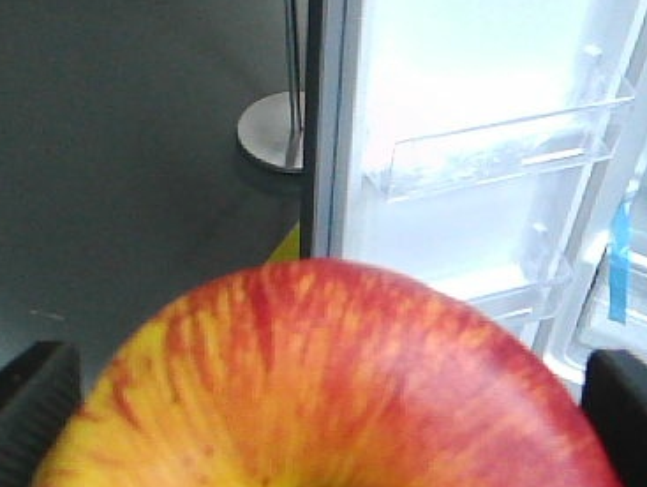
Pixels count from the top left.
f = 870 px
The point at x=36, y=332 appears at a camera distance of 1549 millimeters.
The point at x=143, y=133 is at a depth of 1985 millimeters.
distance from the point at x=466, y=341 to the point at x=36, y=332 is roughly 1550 millimeters
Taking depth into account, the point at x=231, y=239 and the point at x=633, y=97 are 1037 millimeters apart.
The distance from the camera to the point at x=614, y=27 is 873 millimeters.
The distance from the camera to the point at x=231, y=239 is 1761 millimeters.
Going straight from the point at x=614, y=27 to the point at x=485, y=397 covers 862 millimeters.
